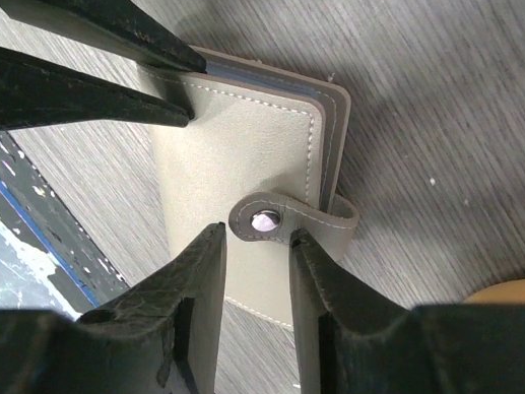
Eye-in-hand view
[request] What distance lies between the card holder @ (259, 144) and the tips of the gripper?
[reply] Around 3.2 cm.
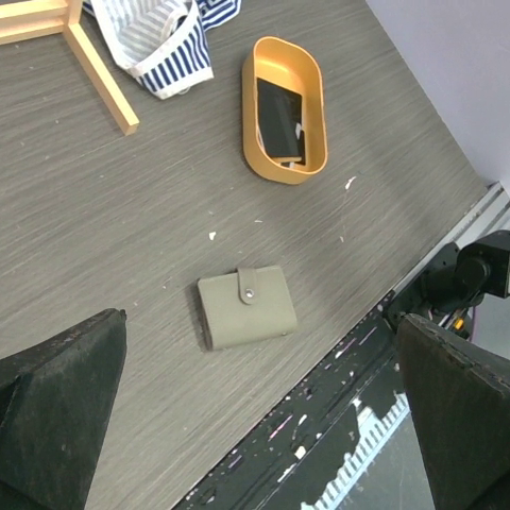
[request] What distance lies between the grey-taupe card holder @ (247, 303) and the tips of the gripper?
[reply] Around 34.2 cm.
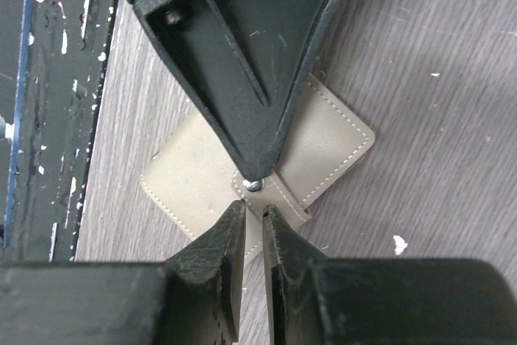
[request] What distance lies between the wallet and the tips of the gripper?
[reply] Around 3.7 cm.
